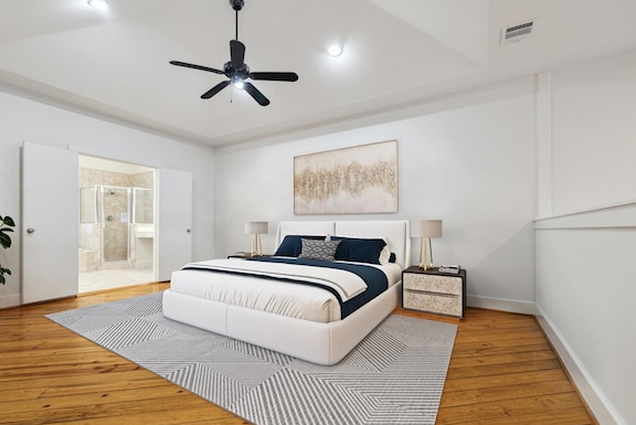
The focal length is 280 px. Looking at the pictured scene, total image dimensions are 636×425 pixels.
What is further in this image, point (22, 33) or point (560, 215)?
point (22, 33)

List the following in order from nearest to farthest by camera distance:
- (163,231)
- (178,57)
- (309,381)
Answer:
(309,381)
(178,57)
(163,231)

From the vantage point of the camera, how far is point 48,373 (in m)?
1.81

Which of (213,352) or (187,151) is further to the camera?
(187,151)

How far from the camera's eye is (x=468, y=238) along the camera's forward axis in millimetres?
3550

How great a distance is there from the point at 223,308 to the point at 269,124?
3.21 m

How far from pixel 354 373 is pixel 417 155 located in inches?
116

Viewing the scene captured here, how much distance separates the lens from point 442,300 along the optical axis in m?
3.08

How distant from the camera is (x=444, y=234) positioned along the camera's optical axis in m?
3.69

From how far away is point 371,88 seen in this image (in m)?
3.76

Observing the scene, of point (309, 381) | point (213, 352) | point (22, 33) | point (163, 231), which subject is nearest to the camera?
point (309, 381)

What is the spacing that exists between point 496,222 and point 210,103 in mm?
4531

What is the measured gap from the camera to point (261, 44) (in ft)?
11.5

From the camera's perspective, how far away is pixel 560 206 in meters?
3.11

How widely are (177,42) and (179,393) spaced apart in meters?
3.94

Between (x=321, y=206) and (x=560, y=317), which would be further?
(x=321, y=206)

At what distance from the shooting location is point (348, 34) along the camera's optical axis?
130 inches

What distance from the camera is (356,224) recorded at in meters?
4.11

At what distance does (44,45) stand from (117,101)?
2.95 ft

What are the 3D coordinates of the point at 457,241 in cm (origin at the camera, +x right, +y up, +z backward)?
(174, -37, -361)

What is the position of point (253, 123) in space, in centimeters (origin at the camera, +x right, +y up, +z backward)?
(-109, 149, -475)

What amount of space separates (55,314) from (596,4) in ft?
19.2

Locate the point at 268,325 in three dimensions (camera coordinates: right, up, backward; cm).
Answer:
(-38, -87, -215)
